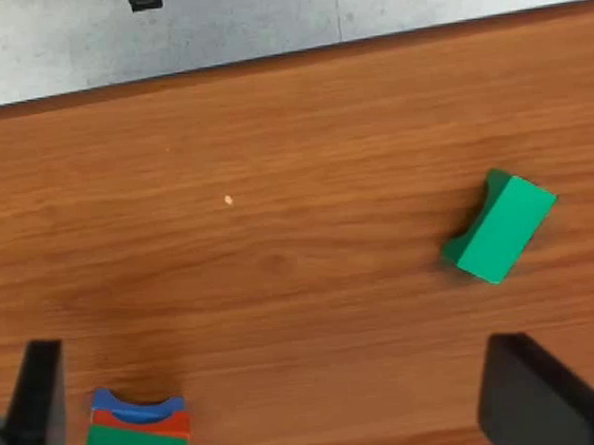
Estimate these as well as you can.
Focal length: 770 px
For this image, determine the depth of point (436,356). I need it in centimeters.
From where the picture was taken, point (436,356) is about 53.4 cm away.
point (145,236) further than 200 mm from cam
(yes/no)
yes
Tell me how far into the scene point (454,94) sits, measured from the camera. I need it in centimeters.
The distance between the lens and point (454,94) is 48.7 cm.
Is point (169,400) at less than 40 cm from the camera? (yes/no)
no
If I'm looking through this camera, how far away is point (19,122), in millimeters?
Point (19,122) appears at a camera distance of 458 mm.
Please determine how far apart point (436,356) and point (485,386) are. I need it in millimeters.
Between point (436,356) and point (485,386), the distance is 372 mm.
